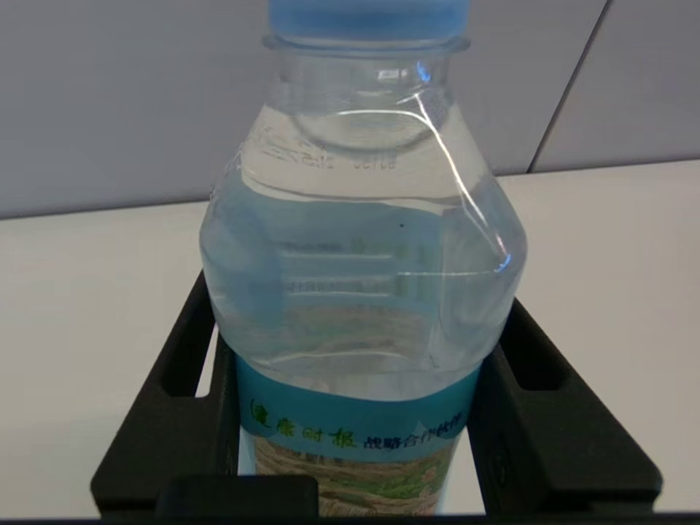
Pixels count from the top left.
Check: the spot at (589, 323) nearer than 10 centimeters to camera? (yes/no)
No
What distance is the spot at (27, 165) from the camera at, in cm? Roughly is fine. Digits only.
24
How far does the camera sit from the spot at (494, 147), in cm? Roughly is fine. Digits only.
31
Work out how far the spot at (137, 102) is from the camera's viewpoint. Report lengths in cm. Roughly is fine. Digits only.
23
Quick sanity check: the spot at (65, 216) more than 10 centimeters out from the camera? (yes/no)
Yes
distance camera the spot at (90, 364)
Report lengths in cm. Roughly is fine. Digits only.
21
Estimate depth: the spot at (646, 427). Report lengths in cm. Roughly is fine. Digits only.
22
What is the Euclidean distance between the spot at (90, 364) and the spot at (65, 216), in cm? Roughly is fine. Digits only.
11
